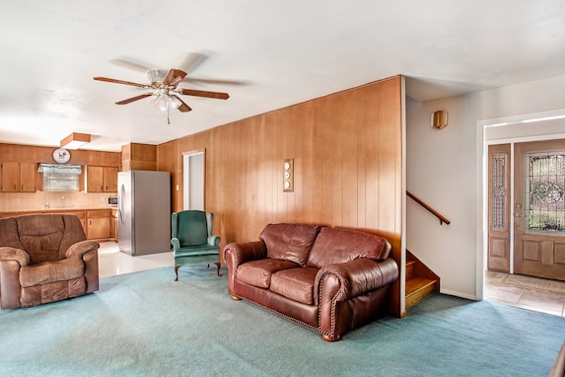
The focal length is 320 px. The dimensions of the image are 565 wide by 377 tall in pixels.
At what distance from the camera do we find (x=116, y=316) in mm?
3353

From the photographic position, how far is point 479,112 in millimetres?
3997

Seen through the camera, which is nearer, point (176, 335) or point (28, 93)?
point (176, 335)

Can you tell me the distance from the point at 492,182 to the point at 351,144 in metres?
3.16

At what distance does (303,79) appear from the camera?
136 inches

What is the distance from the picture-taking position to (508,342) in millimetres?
2876

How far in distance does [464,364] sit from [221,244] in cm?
421

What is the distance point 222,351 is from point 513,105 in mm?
4027

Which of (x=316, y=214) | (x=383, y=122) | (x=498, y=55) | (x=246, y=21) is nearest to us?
(x=246, y=21)

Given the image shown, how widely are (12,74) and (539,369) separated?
528cm

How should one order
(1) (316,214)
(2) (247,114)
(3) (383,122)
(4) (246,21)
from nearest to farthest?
(4) (246,21) → (3) (383,122) → (1) (316,214) → (2) (247,114)

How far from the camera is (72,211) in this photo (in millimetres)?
8149

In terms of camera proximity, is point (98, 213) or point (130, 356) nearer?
point (130, 356)

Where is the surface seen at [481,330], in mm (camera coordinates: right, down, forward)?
(1891, 1347, 3129)

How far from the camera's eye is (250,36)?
95.4 inches

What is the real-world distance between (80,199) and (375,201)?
8139mm

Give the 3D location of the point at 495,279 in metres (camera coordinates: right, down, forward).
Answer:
(3.22, 1.38, 4.99)

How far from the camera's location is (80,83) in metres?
3.40

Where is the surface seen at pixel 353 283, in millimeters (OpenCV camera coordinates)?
(615, 830, 2818)

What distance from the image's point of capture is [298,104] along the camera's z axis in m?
4.45

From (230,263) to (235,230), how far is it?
159 centimetres

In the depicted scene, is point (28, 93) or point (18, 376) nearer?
point (18, 376)

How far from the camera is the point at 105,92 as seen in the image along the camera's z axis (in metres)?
3.74
